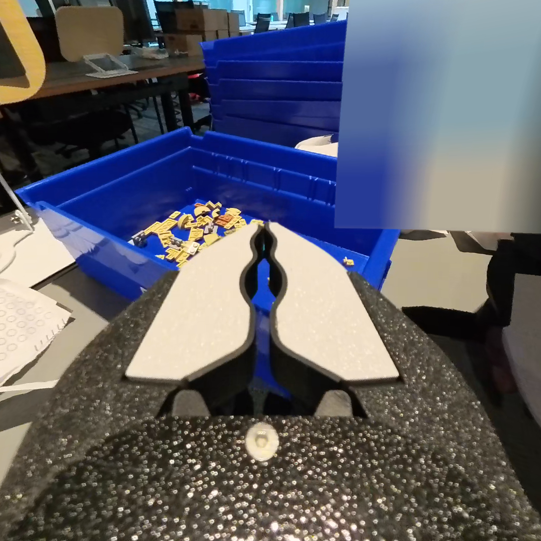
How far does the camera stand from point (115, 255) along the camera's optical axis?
204 millimetres

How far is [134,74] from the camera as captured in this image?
1395mm

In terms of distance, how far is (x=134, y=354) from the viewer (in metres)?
0.069

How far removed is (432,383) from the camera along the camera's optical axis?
0.214 ft

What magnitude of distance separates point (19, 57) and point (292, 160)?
12.25 inches

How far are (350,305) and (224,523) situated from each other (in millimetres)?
56

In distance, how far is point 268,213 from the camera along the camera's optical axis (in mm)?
366

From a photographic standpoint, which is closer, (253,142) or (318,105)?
(253,142)

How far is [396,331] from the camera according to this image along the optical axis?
0.251 ft

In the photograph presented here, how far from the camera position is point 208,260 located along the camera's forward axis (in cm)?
10.0

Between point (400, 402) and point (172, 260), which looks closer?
point (400, 402)

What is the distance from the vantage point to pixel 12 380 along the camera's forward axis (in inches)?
8.65

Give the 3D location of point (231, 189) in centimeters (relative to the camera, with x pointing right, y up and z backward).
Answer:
(-5.2, 11.2, -37.3)

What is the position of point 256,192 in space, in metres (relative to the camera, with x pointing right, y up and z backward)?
(-0.018, 0.103, -0.356)

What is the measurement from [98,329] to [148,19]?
287.3 cm

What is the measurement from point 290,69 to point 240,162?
0.203m

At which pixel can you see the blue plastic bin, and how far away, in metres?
(104, 204), 0.296 metres

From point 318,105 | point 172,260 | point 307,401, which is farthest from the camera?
point 318,105
